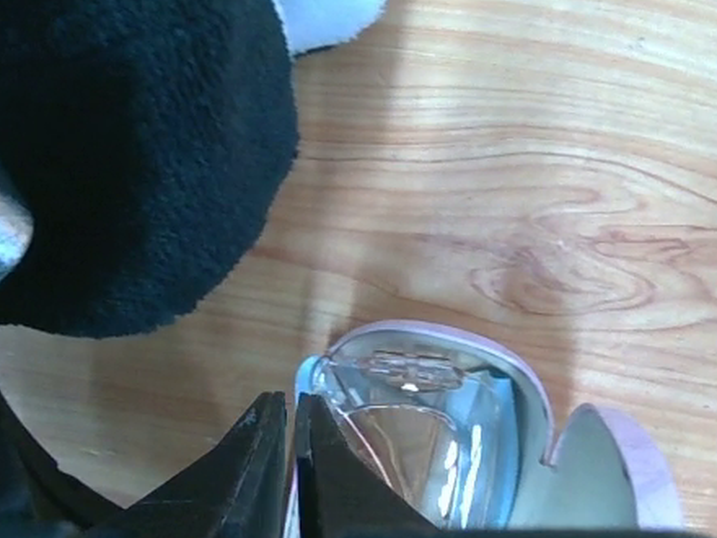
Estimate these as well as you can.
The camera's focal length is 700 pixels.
Is the cloth @ 92,39 left or right of the robot hand? left
